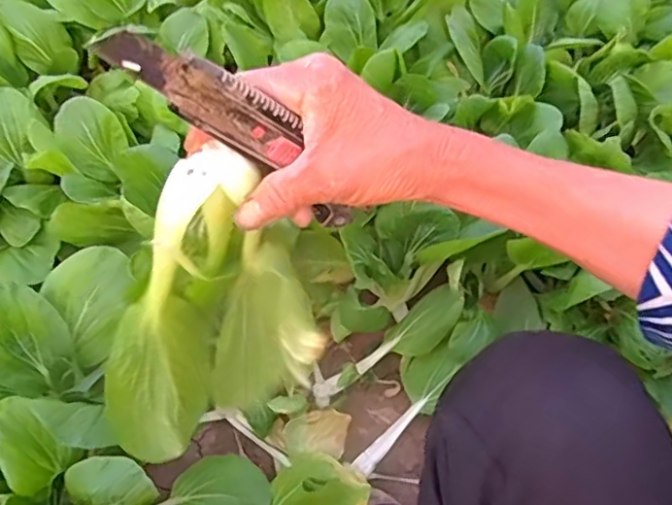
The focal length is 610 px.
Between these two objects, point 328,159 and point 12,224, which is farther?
point 12,224

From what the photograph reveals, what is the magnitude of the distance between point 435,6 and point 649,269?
0.658 metres

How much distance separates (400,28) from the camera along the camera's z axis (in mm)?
839

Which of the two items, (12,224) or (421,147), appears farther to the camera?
(12,224)

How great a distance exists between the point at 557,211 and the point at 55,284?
55.0 centimetres

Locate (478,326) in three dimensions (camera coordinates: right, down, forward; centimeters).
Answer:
(16.1, 8.4, 68.5)

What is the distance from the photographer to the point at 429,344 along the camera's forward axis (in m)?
0.688

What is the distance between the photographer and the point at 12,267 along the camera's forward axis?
0.723 m

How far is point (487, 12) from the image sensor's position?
858 millimetres

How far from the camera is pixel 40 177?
773 millimetres

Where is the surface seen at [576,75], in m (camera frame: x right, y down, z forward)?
(0.296, -0.219, 0.747)

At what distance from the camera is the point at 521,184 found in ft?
0.957

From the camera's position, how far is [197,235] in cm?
34.6

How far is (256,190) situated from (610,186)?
0.171 metres

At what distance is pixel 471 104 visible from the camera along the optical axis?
29.56 inches

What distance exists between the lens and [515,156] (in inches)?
11.61

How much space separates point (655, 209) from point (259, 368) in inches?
10.40

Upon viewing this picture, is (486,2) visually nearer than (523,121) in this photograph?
No

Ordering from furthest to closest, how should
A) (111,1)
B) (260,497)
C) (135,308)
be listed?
(111,1)
(260,497)
(135,308)

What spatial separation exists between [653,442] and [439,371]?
391mm

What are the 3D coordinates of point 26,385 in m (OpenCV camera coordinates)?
(-0.324, 0.139, 0.634)

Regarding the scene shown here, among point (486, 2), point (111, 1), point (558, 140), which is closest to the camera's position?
point (558, 140)

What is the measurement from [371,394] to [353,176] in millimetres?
482
